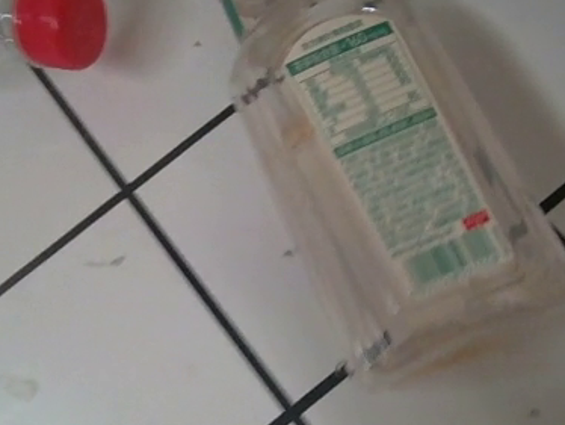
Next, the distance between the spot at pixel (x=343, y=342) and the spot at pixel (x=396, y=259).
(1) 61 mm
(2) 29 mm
1
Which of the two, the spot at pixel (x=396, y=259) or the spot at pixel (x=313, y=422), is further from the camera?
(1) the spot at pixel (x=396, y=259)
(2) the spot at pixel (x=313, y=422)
2
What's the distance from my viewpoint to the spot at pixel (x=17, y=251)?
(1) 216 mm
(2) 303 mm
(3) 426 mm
1
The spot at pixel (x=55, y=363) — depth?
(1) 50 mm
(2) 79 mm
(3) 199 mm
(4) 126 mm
3
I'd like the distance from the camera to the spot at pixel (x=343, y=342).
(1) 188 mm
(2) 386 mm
1
